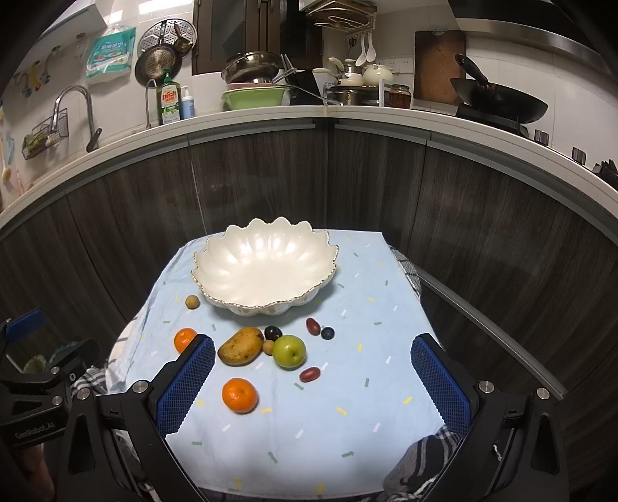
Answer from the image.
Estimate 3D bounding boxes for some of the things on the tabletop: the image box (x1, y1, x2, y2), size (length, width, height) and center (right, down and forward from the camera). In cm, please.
1. green apple: [272, 335, 306, 369]; [4.4, 3.6, 3.9]; [-2.7, 14.5, 31.0] cm

